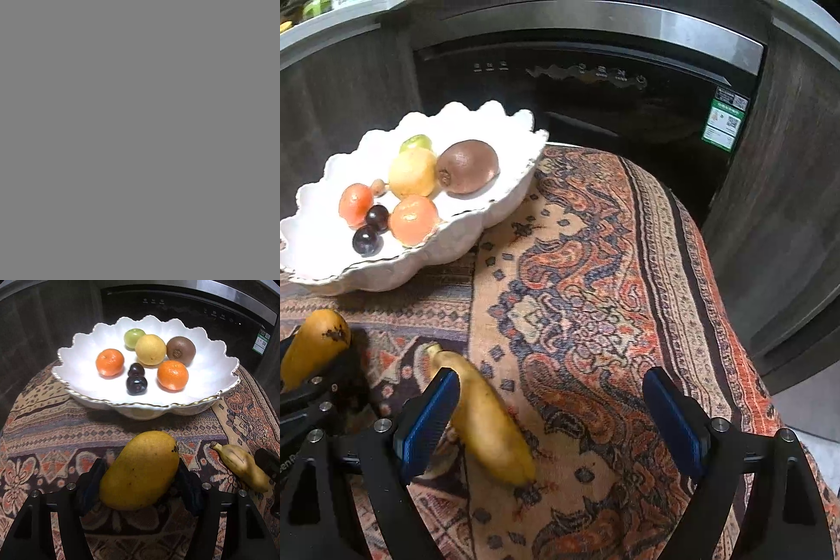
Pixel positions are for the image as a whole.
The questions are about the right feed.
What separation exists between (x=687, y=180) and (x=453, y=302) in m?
0.364

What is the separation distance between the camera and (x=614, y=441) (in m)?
0.127

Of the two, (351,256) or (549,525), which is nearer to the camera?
(549,525)

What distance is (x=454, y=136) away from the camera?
27.9cm

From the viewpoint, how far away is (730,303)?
0.483 meters

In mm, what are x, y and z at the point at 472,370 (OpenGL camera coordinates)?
(-49, -50, -139)

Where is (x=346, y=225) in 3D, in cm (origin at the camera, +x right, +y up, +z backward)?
(-23.6, 6.6, -22.1)

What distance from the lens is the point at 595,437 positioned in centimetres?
12.8

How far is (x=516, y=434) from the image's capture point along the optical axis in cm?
11.6

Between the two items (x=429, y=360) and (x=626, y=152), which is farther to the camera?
(x=626, y=152)

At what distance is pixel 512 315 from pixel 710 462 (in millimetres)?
148

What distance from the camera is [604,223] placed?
23.5 cm

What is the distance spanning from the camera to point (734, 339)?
168mm

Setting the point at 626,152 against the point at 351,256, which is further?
the point at 626,152

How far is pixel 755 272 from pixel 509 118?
469mm

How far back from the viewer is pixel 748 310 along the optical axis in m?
0.468

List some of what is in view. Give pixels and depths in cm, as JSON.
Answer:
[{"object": "banana", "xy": [482, 414], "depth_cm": 11.7}]

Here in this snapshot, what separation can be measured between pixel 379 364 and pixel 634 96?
16.28 inches
